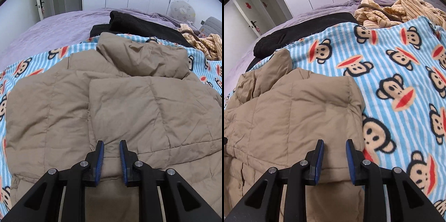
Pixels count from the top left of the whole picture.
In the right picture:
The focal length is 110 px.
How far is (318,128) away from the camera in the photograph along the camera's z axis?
0.456 feet

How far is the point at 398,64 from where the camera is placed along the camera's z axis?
0.630 feet

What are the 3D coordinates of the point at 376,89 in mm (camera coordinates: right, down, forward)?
(80, -42, 190)

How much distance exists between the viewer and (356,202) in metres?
0.092

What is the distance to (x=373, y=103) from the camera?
0.183 meters

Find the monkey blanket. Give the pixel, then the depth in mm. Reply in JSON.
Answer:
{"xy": [413, 85], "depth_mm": 167}

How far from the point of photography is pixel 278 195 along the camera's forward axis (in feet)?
0.161

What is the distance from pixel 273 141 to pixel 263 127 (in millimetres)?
40

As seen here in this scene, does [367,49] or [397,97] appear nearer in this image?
[397,97]

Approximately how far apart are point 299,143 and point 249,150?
0.408 feet

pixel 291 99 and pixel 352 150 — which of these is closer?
pixel 352 150

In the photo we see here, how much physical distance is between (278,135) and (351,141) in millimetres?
107

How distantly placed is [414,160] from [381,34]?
0.972 feet

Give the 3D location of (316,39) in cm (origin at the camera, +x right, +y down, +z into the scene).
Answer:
(-5.0, -19.8, 23.9)

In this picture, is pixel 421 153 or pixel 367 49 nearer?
pixel 421 153

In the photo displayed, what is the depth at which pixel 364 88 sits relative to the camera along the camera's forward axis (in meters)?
0.198

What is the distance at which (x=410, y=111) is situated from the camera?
155 mm

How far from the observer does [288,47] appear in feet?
0.829
